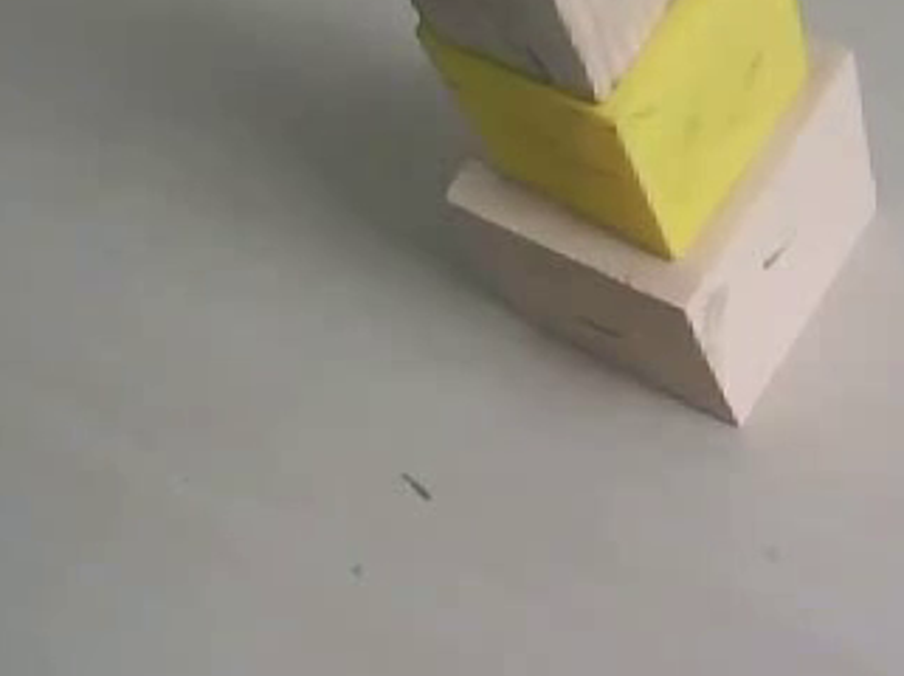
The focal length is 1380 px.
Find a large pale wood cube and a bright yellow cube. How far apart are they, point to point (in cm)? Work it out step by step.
Large pale wood cube: pixel (705, 328), depth ~ 36.0 cm
Bright yellow cube: pixel (643, 161), depth ~ 31.2 cm
Difference across the image ~ 3.8 cm
Depth difference = 36.0 - 31.2 = 4.8 cm
Distance = sqrt(difference across the image**2 + depth difference**2) = sqrt(3.8**2 + 4.8**2) = 6.1 cm
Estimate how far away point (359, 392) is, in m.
0.467
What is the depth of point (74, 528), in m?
0.487
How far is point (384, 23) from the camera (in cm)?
51.6
